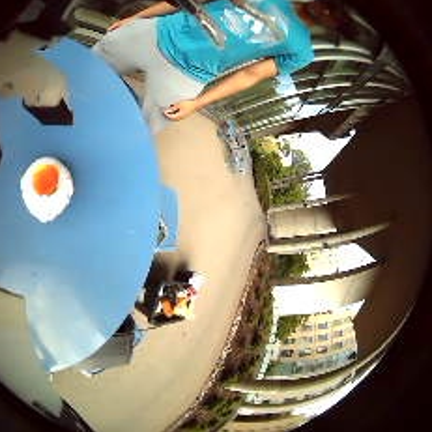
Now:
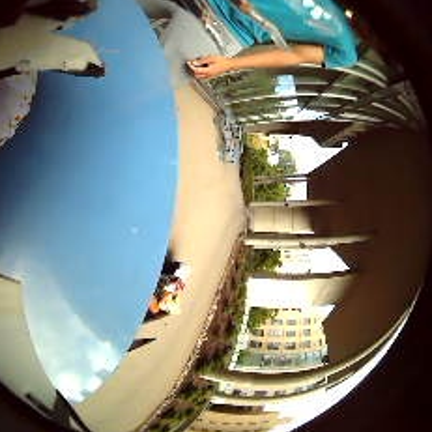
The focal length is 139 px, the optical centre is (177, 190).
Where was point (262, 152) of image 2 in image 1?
[275, 155]
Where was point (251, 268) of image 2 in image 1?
[277, 276]
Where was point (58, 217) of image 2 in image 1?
[93, 225]
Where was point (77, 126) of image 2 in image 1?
[97, 183]
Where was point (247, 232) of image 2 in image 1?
[269, 240]
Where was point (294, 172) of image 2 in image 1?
[310, 171]
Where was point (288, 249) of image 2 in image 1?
[314, 251]
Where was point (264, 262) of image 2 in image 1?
[290, 269]
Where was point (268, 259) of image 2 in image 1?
[294, 264]
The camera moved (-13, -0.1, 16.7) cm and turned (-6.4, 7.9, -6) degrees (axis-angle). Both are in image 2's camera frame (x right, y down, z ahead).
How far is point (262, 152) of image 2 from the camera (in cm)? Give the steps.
In image 1: (275, 155)
Lens distortion: too large to triangulate
Depth by eye ≈ 550.8 cm
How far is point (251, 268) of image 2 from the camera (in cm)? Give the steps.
In image 1: (277, 276)
Lens distortion: too large to triangulate
Depth by eye ≈ 497.3 cm
